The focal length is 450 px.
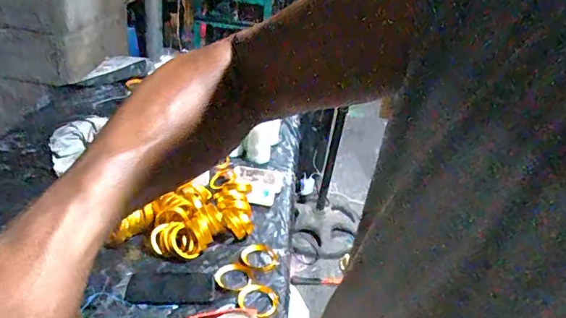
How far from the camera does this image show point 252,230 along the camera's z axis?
38.33 inches

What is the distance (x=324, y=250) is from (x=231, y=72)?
1659 mm

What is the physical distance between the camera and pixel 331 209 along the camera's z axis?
214.4 cm

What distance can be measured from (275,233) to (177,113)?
2.296 feet

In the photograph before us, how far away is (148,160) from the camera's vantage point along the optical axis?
313 mm

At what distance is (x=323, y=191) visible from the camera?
86.71 inches

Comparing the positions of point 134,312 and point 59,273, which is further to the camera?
point 134,312

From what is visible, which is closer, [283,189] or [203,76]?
[203,76]

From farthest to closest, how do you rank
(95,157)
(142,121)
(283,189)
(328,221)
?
1. (328,221)
2. (283,189)
3. (142,121)
4. (95,157)

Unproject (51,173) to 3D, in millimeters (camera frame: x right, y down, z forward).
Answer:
(-551, 34, 1076)

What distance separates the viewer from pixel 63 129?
3.827 feet

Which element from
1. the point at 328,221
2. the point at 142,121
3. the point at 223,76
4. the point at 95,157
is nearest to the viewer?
the point at 95,157

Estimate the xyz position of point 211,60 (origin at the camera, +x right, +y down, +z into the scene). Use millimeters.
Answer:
(-59, -81, 372)

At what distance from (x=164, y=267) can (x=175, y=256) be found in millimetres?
34

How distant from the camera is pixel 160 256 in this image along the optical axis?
874 mm

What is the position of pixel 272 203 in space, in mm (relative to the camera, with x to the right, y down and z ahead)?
(-25, 108, 1097)

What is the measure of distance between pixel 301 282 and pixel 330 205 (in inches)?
19.22

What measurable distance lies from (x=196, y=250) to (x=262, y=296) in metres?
0.172

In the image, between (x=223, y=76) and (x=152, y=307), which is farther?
(x=152, y=307)

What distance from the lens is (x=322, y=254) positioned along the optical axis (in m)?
1.926

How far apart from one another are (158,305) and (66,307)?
591 millimetres

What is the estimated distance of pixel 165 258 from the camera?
875 mm

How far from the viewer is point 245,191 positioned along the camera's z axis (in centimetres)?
104.0
